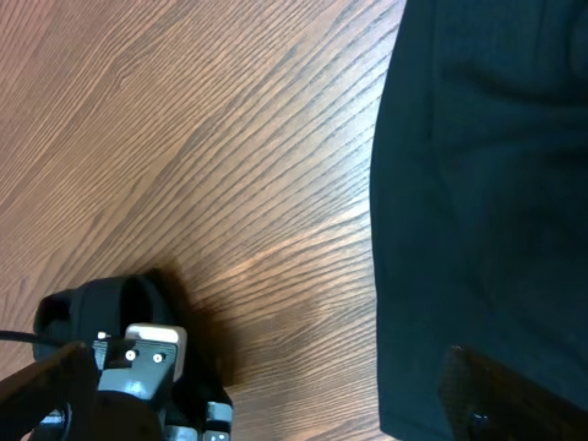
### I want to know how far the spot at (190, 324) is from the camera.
~0.39 m.

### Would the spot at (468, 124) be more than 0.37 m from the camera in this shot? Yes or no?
No.

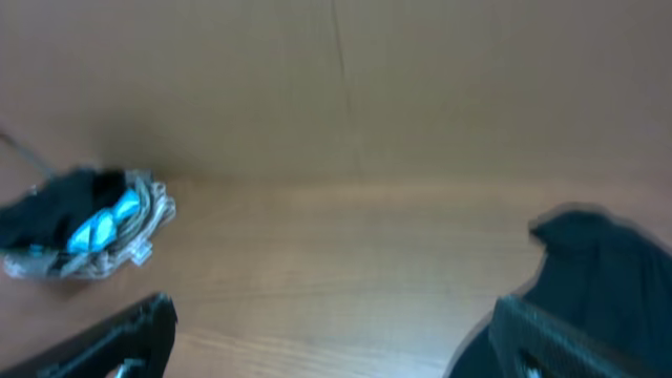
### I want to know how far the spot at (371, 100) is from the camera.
~0.62 m.

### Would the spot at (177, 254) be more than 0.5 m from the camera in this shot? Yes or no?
Yes.

